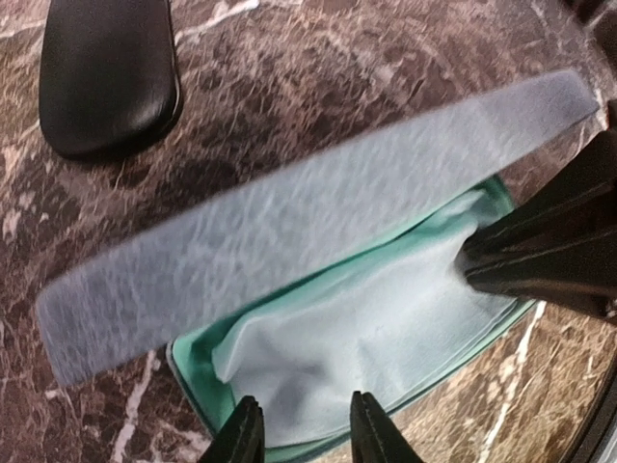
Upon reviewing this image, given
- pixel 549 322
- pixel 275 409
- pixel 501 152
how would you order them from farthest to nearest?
pixel 549 322, pixel 275 409, pixel 501 152

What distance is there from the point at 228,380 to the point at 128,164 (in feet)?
0.326

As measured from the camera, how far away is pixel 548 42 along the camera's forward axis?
186 mm

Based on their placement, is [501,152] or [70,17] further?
[70,17]

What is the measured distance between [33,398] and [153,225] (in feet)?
0.348

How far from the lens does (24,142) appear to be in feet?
0.409

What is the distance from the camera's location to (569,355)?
14.3cm

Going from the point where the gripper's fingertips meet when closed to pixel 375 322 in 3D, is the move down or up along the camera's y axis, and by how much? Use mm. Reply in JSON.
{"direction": "up", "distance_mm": 19}

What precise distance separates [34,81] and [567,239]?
0.257 meters

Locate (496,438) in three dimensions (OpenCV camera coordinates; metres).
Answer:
(0.103, 0.109, 0.130)

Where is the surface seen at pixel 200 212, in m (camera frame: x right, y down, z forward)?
(-0.014, -0.003, 0.046)

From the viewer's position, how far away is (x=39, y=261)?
11.8 cm

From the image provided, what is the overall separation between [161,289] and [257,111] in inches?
4.57

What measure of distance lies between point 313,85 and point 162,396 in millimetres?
154

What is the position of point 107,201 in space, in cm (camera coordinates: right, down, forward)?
(-8.4, -1.4, 12.7)

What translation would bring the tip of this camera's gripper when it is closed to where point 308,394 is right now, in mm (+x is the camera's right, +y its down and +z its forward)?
(1, 8, 23)

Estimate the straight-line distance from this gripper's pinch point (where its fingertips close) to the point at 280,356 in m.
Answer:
0.025

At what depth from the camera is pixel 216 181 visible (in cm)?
13.4

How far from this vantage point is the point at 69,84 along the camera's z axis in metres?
0.100

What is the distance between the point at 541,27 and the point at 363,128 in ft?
0.710

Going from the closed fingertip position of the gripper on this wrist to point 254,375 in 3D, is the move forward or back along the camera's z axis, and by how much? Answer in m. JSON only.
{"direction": "forward", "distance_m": 0.021}

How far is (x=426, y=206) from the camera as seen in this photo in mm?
52

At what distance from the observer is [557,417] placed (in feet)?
0.447

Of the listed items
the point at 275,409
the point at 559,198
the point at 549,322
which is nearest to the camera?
the point at 559,198

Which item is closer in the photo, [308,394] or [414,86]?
[308,394]

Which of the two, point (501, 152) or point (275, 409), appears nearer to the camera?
point (501, 152)

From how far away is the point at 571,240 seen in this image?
8.4 cm
